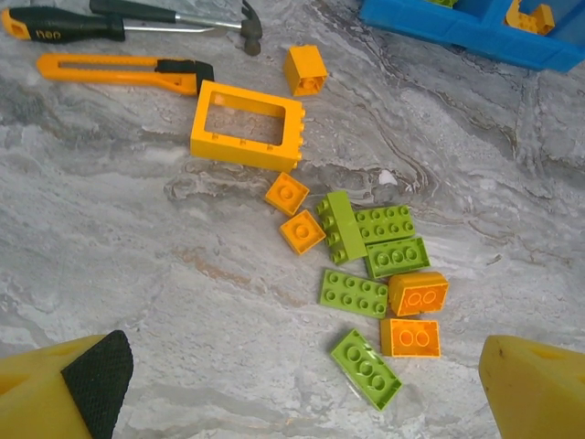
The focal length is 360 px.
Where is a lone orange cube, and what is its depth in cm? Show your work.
Pixel: (303, 69)
Opposite edges: (303, 45), (308, 95)
Apparent span = sqrt((308 - 303)^2 + (95 - 45)^2) = 50 px
True span ≈ 5.0 cm
Depth = focal length * true span / apparent span = 360 * 5.0 / 50 = 36.0 cm
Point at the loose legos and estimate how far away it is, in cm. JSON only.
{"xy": [397, 257], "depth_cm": 35.2}
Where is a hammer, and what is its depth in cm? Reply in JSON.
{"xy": [195, 19], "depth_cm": 37.6}
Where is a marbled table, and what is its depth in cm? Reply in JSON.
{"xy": [111, 274], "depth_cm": 28.9}
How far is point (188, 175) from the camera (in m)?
0.332
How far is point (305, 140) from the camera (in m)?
0.376
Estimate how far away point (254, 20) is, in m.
0.388
